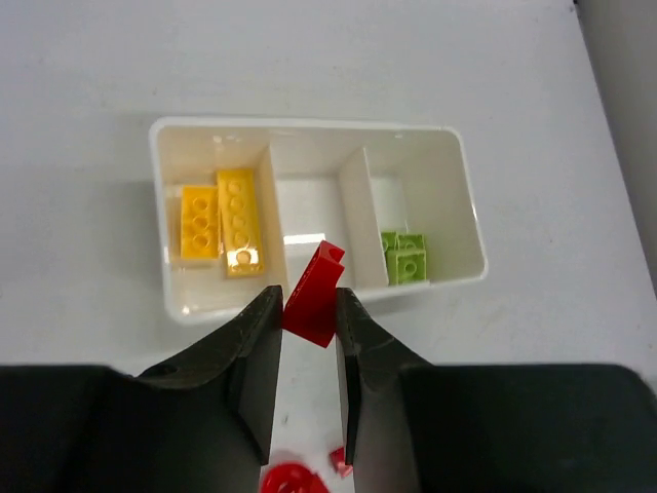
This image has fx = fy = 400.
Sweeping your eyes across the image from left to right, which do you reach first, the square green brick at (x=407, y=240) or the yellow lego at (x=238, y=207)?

The yellow lego.

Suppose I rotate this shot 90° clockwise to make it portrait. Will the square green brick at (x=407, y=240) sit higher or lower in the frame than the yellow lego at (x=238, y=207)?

Lower.

